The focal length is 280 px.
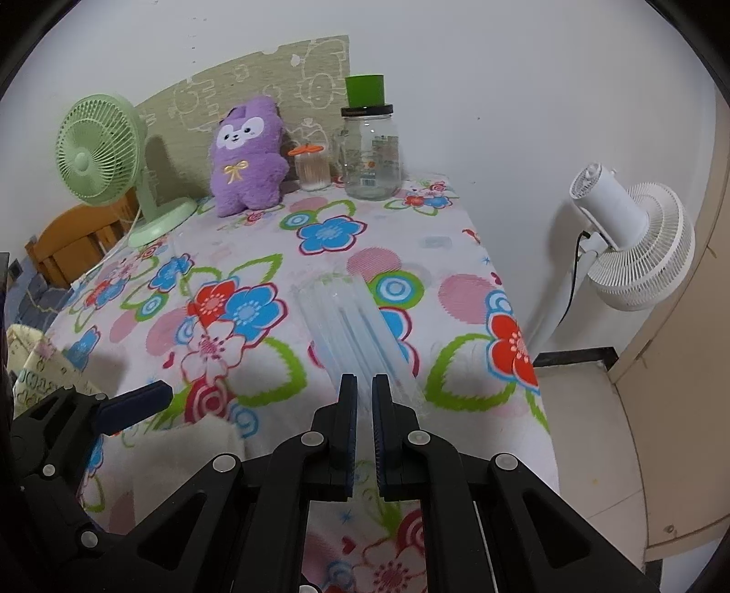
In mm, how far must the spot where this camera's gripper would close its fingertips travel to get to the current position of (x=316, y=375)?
68

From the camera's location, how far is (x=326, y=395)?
0.582 feet

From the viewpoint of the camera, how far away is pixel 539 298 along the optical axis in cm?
68.0

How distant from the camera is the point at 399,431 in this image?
86 millimetres

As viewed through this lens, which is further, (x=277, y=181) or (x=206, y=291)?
(x=277, y=181)

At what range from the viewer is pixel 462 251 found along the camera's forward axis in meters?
0.282

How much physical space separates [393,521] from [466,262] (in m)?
0.236

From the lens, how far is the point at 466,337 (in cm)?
20.1

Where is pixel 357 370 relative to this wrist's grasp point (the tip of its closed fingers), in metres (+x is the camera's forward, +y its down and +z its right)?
(0.059, 0.003, -0.004)

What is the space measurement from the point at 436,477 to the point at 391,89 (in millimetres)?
529

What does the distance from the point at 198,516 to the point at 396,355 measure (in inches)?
6.39

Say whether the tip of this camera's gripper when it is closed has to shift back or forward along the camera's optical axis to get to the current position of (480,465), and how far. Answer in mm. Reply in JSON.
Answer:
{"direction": "back", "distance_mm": 57}

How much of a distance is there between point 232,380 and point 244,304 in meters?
0.084

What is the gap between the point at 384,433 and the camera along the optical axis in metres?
0.083

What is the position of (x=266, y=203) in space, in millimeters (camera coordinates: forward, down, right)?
(397, -170, -149)

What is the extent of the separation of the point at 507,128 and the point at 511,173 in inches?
3.77

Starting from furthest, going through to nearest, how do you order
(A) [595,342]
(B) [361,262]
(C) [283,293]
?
(A) [595,342], (B) [361,262], (C) [283,293]

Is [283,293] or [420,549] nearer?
[420,549]

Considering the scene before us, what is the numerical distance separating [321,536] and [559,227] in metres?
0.710

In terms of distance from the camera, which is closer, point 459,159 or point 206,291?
point 206,291

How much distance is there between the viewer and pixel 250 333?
8.71 inches

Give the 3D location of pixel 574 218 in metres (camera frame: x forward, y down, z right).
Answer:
(0.496, -0.221, 0.499)

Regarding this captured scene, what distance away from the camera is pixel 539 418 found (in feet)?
0.488

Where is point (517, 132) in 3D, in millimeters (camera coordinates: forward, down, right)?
(392, -343, 294)

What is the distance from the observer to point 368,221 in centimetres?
33.8

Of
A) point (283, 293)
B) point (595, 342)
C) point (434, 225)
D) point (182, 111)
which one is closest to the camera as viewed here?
point (283, 293)

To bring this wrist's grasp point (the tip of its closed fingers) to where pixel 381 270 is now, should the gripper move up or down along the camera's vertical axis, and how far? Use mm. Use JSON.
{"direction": "up", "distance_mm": 77}
